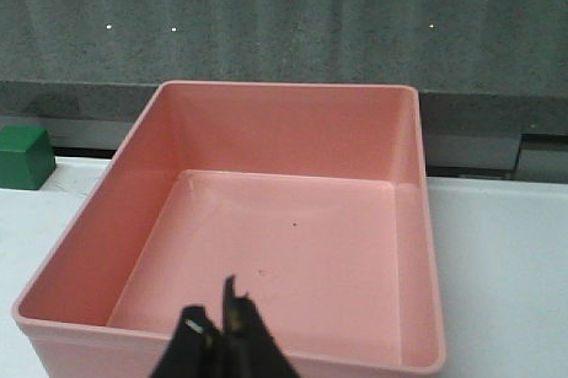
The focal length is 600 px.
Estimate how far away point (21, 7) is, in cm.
84.7
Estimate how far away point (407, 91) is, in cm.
53.6
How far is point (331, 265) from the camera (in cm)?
50.2
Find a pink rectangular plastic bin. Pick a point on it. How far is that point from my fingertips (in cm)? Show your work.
Where the fingertips would meet: at (224, 350), depth ~ 11.7 cm
Pink rectangular plastic bin: at (288, 187), depth ~ 59.8 cm
Forward = object depth - fingertip depth = 59.8 - 11.7 = 48.1 cm
Right of the fingertips ~ 7.5 cm
Down from the fingertips ~ -2.9 cm
Straight-line distance = sqrt(forward**2 + right**2 + down**2) = sqrt(48.1**2 + 7.5**2 + (-2.9)**2) = 48.8 cm
